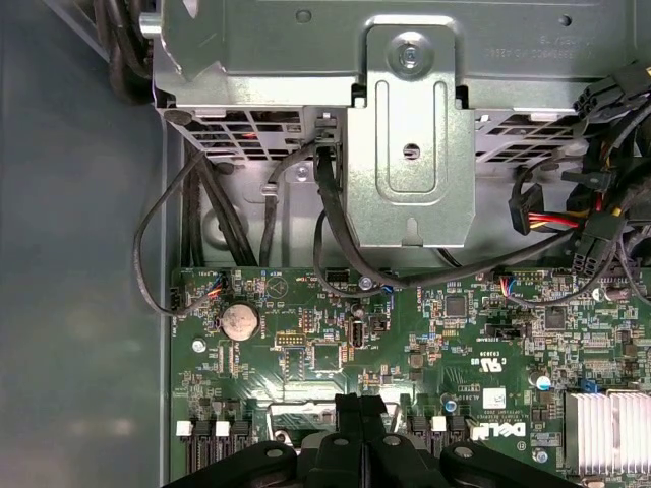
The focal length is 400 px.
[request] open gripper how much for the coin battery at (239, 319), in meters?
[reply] I'd estimate 0.021 meters.
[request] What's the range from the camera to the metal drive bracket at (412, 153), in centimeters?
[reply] Looks like 15.1 centimeters.
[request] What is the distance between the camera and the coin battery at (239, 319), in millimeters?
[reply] The camera is 222 millimeters from the coin battery at (239, 319).
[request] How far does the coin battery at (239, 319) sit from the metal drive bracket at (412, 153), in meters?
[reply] Just about 0.131 meters.
